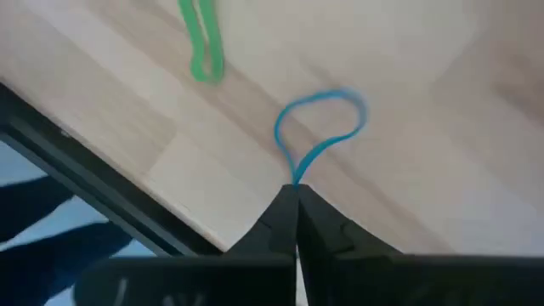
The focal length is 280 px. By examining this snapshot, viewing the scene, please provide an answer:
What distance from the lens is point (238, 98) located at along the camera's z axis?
15.1 centimetres

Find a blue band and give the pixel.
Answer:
[323,127]

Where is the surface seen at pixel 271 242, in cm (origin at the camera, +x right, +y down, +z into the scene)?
(0.0, 2.0, 6.1)

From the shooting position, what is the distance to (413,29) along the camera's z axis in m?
0.133

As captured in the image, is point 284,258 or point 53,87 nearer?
point 284,258

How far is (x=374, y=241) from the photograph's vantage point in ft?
0.205

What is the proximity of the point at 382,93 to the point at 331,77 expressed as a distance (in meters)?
0.027

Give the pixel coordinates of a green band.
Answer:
[202,38]

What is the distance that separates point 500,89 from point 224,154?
14.6 cm

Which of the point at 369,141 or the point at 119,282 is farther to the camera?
the point at 369,141

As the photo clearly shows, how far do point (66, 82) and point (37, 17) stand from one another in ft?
0.118

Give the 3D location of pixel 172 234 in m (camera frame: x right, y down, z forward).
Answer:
(-0.063, 0.052, 0.176)

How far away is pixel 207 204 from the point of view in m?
0.171

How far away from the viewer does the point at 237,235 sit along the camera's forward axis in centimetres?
17.5

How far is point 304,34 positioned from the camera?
139 mm

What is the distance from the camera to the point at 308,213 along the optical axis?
8.1 cm

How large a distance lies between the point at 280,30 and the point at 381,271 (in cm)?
12.7

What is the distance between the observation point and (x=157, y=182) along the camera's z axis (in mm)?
171
